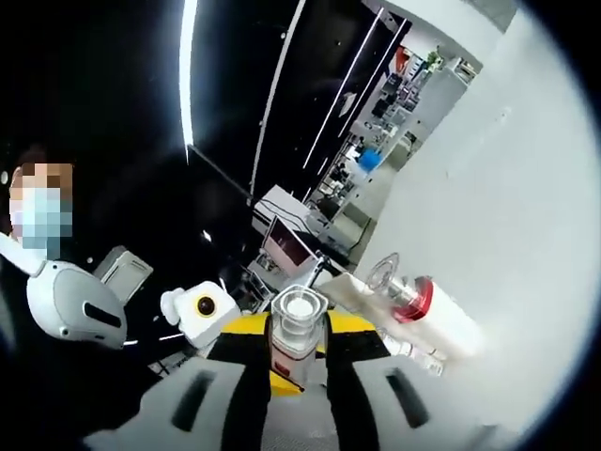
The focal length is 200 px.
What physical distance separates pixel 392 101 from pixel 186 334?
545.1 centimetres

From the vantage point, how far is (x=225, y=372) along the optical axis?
0.05 meters

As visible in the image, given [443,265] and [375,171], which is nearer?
[443,265]

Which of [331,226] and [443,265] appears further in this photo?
[331,226]

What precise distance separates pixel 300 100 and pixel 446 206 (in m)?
3.68

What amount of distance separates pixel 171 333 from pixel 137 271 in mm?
2784

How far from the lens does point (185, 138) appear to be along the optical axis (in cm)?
167.7

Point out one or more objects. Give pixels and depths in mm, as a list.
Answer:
- bottle (298, 329): 101 mm

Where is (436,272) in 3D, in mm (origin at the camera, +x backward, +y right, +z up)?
(-284, 244, -87)

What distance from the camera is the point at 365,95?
463.1 centimetres

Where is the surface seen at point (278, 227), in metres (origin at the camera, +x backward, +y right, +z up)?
(-0.783, -0.083, -0.013)

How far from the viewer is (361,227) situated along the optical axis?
12.937 feet

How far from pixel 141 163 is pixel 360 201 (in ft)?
10.16

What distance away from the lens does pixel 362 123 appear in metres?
4.89

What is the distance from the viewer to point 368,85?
4.45 m

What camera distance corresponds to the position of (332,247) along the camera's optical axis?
13.613 feet

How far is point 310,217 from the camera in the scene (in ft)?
13.84

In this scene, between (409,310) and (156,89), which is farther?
(156,89)
